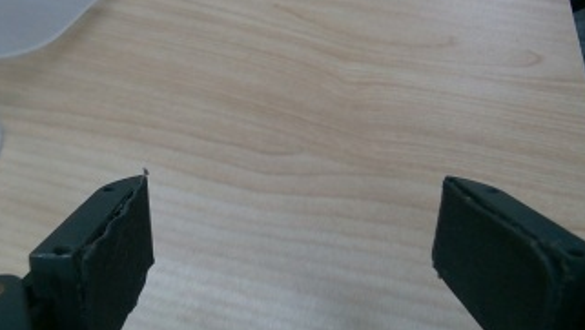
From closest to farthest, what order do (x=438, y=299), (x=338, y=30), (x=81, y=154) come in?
(x=438, y=299), (x=81, y=154), (x=338, y=30)

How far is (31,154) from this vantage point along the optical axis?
0.158 metres

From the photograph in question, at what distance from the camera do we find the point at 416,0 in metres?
0.236

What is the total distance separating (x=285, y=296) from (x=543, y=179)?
0.391 feet

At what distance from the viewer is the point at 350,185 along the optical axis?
0.163 meters

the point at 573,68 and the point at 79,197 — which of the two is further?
the point at 573,68

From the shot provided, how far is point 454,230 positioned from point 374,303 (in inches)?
2.25

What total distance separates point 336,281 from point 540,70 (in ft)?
0.514

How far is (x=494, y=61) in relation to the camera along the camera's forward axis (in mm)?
212

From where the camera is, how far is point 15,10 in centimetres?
20.4

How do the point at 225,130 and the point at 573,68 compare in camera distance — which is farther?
the point at 573,68

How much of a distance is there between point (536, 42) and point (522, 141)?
0.073m

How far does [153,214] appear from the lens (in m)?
0.149

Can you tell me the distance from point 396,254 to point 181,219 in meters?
0.081

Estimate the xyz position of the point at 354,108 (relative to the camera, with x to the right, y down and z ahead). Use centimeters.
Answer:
(2.8, -2.6, 18.6)

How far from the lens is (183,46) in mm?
201

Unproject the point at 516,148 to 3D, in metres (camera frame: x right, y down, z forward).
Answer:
(0.097, -0.007, 0.181)

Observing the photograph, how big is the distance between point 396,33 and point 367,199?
0.105 meters

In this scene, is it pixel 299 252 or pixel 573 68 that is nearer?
pixel 299 252

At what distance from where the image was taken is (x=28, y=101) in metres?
0.174

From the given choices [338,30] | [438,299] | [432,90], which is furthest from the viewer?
[338,30]

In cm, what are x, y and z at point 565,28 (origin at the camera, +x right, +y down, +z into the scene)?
(14.9, -7.5, 23.1)

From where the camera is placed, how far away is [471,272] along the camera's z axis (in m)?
0.087
